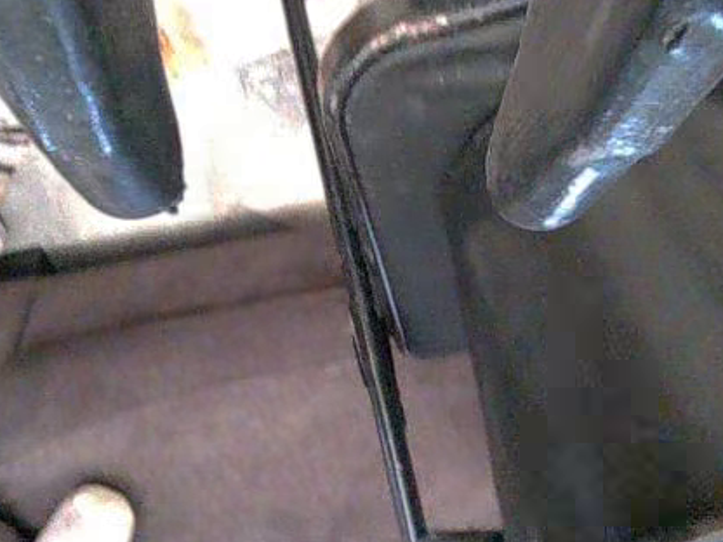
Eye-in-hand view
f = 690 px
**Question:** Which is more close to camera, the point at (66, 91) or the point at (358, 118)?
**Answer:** the point at (66, 91)

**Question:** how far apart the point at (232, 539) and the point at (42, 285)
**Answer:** approx. 18.0 inches

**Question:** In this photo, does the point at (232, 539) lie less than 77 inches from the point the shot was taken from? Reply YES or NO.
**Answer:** YES

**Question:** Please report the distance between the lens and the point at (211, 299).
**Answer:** approx. 35.4 inches

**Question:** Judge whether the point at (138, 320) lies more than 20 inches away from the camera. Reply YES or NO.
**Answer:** YES

